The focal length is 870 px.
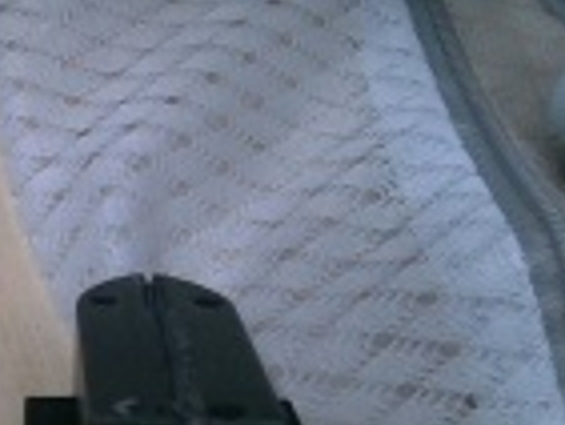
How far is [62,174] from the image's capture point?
0.12m

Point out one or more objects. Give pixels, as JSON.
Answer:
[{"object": "mesh", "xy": [250, 106]}]

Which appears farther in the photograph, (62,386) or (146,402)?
(62,386)

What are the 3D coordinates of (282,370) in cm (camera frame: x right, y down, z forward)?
(0.0, 1.9, 10.5)

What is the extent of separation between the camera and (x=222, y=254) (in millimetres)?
106

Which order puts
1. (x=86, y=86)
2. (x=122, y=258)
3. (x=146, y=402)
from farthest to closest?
(x=86, y=86), (x=122, y=258), (x=146, y=402)

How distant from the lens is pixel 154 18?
13.9cm

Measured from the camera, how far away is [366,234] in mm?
132

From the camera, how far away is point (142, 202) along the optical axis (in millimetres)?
105

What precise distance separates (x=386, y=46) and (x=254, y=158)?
29mm

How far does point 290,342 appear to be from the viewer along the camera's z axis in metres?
0.10

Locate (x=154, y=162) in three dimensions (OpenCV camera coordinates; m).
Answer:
(-0.016, -0.006, 0.108)

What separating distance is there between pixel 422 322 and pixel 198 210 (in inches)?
1.51

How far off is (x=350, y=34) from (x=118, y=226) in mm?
46

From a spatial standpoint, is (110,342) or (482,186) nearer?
(110,342)

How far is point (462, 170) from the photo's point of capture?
0.418ft

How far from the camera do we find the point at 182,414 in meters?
0.07

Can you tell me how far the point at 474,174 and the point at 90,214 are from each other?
5.2cm
